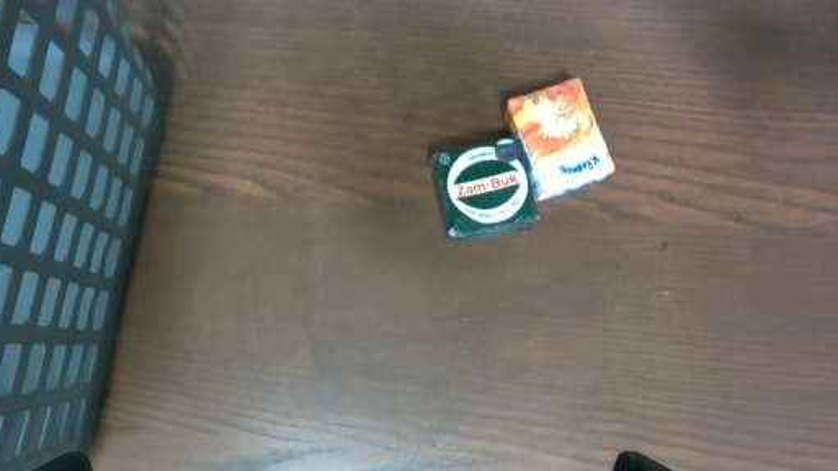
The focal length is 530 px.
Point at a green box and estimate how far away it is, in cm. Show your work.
Location: (481, 172)
Endpoints: (439, 199), (532, 180)
Size in pixels = sqrt((532 - 439)^2 + (199 - 180)^2) = 95 px
Physical size ≈ 6.6 cm
Distance from the camera = focal length * physical size / size in pixels = 530 * 6.6 / 95 = 36.8 cm
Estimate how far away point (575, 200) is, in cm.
39.1
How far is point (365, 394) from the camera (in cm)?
38.4
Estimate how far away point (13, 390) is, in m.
0.265
